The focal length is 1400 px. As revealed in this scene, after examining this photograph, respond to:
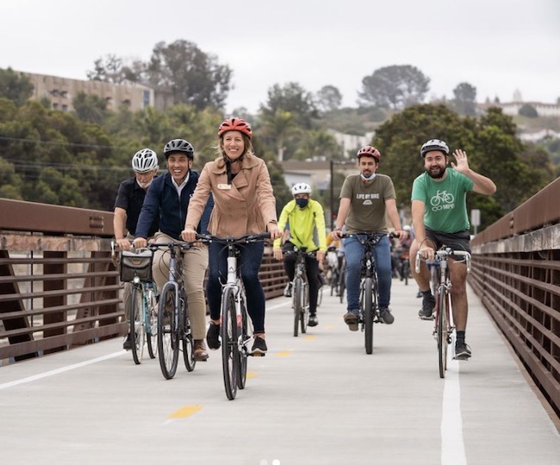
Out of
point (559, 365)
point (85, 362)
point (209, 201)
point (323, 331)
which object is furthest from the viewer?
point (323, 331)

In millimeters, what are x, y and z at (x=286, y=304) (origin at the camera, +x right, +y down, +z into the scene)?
(131, 1446, 28391)

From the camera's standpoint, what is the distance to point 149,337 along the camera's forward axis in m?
13.4

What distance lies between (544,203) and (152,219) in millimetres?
3518

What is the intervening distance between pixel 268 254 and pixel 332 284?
3913 mm

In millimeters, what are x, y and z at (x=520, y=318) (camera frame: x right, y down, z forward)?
(2508, 897, 14625)

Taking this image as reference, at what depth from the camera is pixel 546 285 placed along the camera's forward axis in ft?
35.5

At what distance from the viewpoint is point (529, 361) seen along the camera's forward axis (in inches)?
482

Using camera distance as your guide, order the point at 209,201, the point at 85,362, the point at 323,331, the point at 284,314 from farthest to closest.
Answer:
the point at 284,314 → the point at 323,331 → the point at 85,362 → the point at 209,201

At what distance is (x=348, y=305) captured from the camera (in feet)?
50.4

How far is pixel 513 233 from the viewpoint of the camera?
15195 millimetres

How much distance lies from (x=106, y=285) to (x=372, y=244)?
3.53 metres

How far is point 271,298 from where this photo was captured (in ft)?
103

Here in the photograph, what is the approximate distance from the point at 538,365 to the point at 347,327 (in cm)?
910

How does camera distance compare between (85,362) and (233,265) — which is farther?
(85,362)

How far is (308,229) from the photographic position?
19.2 metres

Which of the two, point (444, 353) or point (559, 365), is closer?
point (559, 365)

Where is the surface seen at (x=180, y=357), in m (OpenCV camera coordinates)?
(-1.02, 1.28, 14.35)

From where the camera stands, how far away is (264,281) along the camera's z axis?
98.3 ft

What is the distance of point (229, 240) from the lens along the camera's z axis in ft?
34.9

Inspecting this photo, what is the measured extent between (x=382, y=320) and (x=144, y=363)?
2.87 metres

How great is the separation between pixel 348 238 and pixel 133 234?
2.69 meters

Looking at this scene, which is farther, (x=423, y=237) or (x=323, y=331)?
(x=323, y=331)
